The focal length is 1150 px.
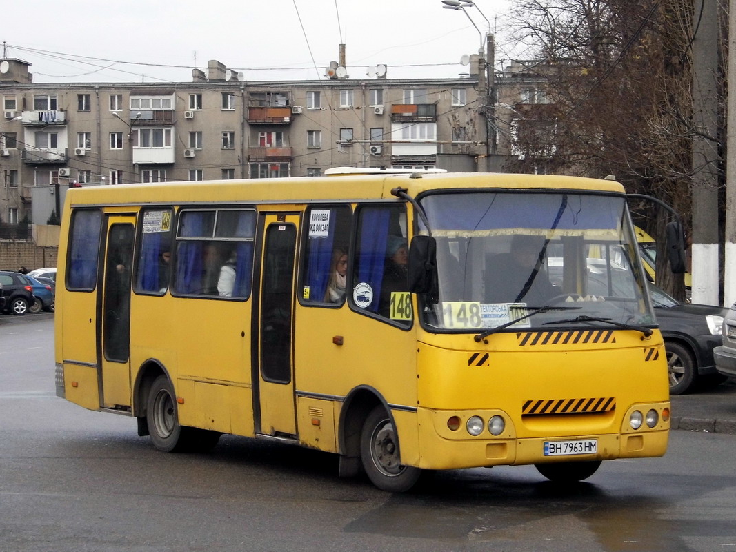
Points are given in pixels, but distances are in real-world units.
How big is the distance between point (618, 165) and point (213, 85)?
5824 cm

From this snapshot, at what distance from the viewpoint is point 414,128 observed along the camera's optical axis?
74.9m

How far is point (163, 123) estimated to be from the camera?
77.5m

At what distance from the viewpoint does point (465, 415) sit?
7.84m

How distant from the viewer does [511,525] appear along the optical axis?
7468 mm

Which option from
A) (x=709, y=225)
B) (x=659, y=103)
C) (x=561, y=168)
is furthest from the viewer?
(x=561, y=168)

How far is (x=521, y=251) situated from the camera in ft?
27.3

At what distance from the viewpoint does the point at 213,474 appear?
9.95m

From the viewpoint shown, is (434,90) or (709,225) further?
(434,90)

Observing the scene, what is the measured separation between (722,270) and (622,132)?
427 cm

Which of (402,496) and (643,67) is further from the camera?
(643,67)

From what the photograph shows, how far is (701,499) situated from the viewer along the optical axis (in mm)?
8334

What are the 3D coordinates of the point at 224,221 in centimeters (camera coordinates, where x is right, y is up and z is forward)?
(-131, 50, 1054)

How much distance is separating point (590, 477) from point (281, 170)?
69008 mm

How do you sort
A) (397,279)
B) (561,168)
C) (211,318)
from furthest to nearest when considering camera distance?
(561,168)
(211,318)
(397,279)

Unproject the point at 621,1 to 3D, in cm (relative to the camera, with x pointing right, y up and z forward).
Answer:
(492, 534, 2234)

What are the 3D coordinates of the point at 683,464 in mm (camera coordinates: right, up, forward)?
(2768, -1657, 10099)

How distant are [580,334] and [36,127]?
7590 centimetres

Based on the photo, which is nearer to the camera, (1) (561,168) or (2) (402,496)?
(2) (402,496)

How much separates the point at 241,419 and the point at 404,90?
6715 centimetres

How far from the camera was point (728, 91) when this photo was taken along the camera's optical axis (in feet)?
49.6

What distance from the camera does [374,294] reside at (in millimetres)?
8703

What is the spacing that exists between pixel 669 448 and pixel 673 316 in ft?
14.6
